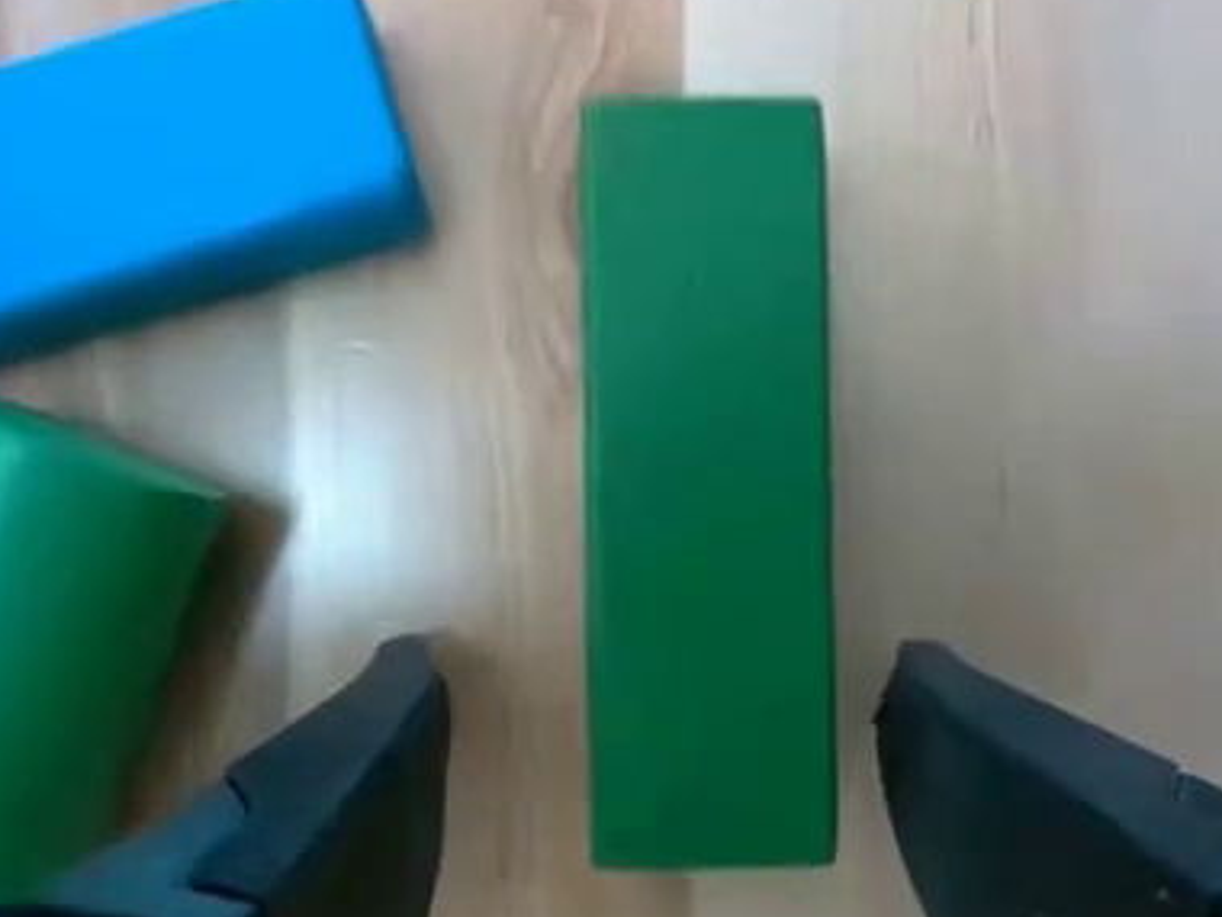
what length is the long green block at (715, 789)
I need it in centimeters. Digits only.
7.5
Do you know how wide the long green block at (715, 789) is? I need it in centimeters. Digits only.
2.3
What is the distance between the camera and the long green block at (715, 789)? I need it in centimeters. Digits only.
10.1
